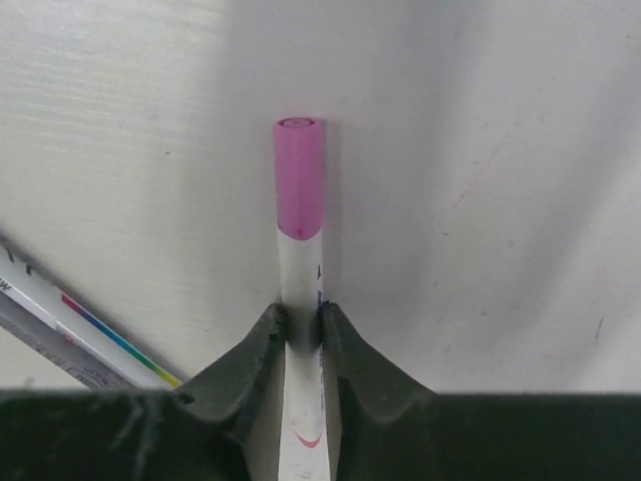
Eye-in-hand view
<question>Depth to the spot at pixel (291, 417), please. Answer in cm.</question>
<answer>17.1 cm</answer>
<question>Depth to the spot at pixel (56, 236), please. Answer in cm.</question>
<answer>13.2 cm</answer>
<question>Depth to the spot at pixel (462, 269), please. Answer in cm.</question>
<answer>14.5 cm</answer>
<question>Depth to the spot at pixel (394, 19), please. Answer in cm.</question>
<answer>10.9 cm</answer>
<question>Depth to the spot at pixel (603, 32), please. Answer in cm.</question>
<answer>11.3 cm</answer>
<question>Depth to the spot at pixel (34, 182), please. Answer in cm.</question>
<answer>12.3 cm</answer>
